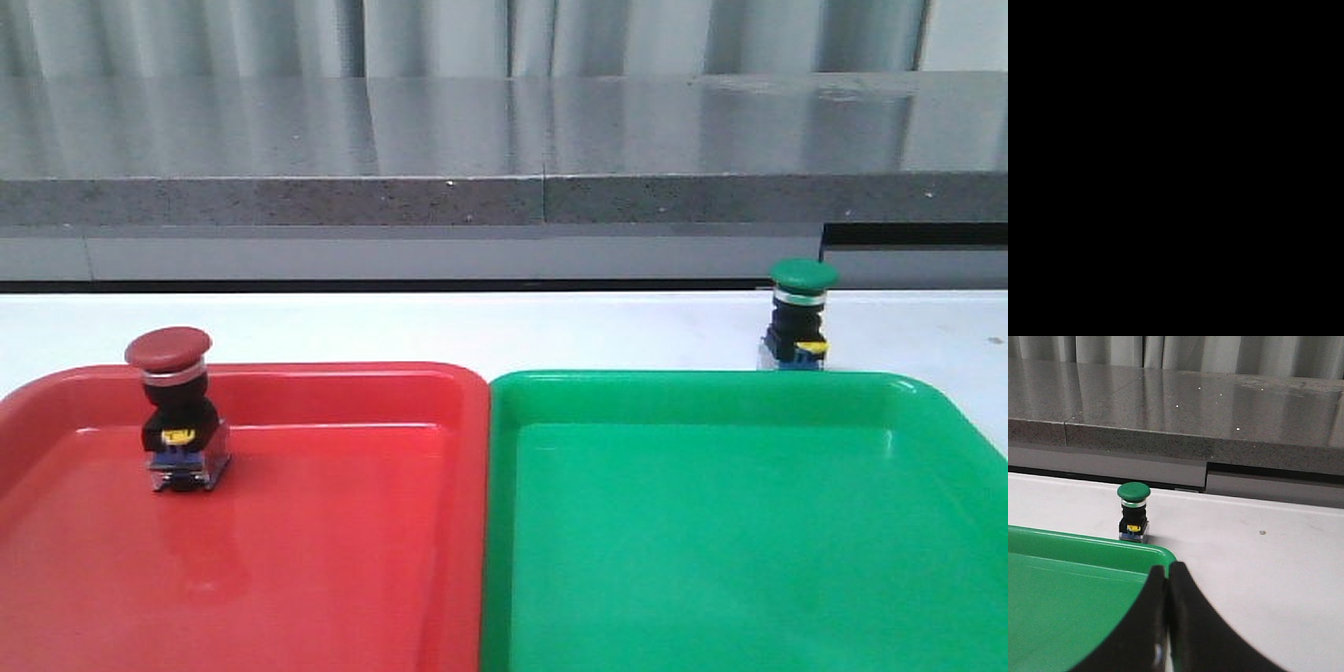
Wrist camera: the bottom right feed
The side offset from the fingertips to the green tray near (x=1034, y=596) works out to 134 mm left.
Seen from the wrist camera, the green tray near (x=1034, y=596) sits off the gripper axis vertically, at 144 mm down.
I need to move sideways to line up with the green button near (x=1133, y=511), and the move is 40 mm left.
